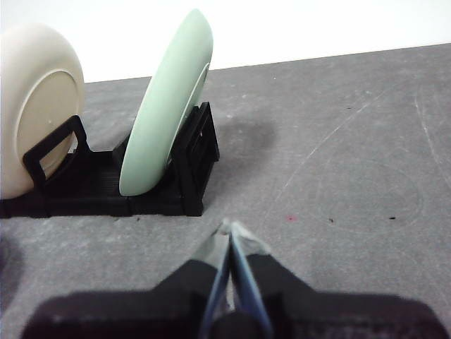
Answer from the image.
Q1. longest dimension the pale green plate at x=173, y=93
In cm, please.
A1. 17.6

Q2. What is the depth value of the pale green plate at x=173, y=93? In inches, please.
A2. 9.6

